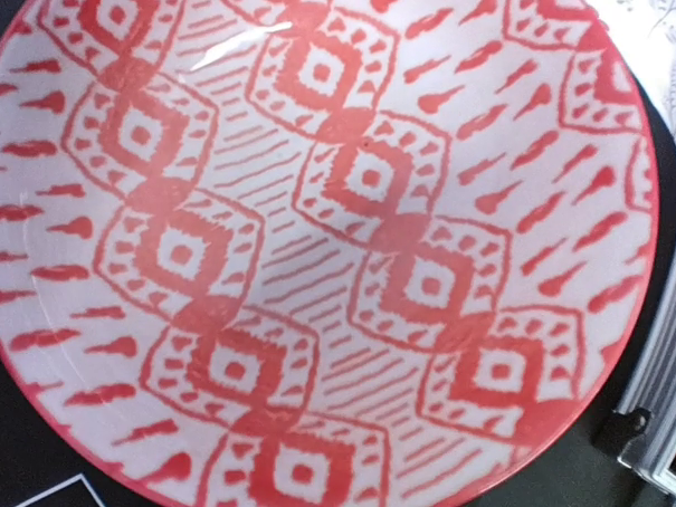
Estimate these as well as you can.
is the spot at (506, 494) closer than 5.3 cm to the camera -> nope
